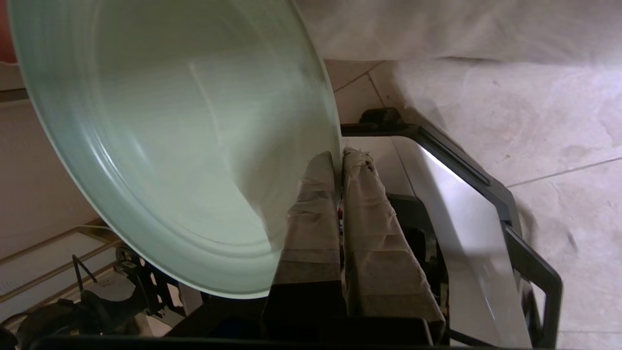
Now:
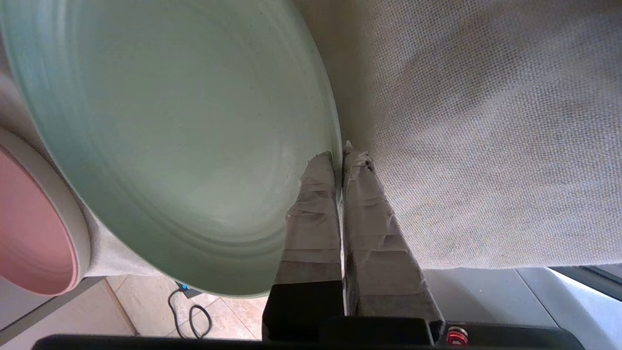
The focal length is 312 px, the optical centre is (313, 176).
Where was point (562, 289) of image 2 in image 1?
[423, 162]
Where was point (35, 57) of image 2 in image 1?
out of view
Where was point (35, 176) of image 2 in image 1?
out of view
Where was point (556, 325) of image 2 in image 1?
[415, 195]
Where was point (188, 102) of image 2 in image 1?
out of view
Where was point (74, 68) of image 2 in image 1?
out of view
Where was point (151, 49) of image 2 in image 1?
out of view
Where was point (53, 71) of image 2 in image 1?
out of view
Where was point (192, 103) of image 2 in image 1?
out of view
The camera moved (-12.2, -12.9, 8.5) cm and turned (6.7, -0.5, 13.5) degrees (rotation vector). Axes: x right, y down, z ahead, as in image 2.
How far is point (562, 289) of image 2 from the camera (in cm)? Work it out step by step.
Same point in image 1: (423, 162)
Lens distortion: small
Corrected for the turn = (423, 162) rotated by (-6.7, 0.5, -13.5) degrees = (424, 173)
Shift in x = 424 - 562 = -138 px
Pixels from centre = 424 - 313 = 111 px
Depth = (focal length * move right - pixels from centre * move ahead) / shift = (312 * (-12.2) - 111 * 8.5) / (-138) = (-3806.4 - 943.5) / (-138) = -4749.9 / (-138) = 34.4 cm
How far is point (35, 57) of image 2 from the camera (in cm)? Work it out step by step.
Same point in image 1: out of view, so can't triangulate
Estimated depth ~ 16.4 cm
